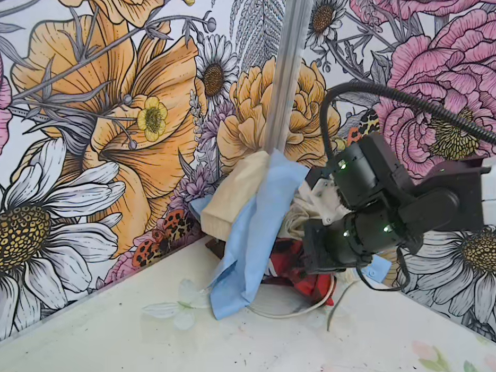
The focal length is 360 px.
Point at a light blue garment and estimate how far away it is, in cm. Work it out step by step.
Pixel: (259, 219)
Endpoints: (219, 318), (286, 159)
Apparent size = sqrt((286 - 219)**2 + (318 - 159)**2) = 173 px
Physical size ~ 27.3 cm
Distance from the camera = focal length * physical size / apparent size = 360 * 27.3 / 173 = 56.8 cm
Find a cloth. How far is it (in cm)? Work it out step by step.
Pixel: (242, 184)
Endpoints: (209, 234), (260, 150)
Apparent size = sqrt((260 - 209)**2 + (234 - 150)**2) = 98 px
Physical size ~ 16.8 cm
Distance from the camera = focal length * physical size / apparent size = 360 * 16.8 / 98 = 61.7 cm
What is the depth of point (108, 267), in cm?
61.2
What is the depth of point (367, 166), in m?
0.406
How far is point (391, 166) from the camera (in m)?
0.398
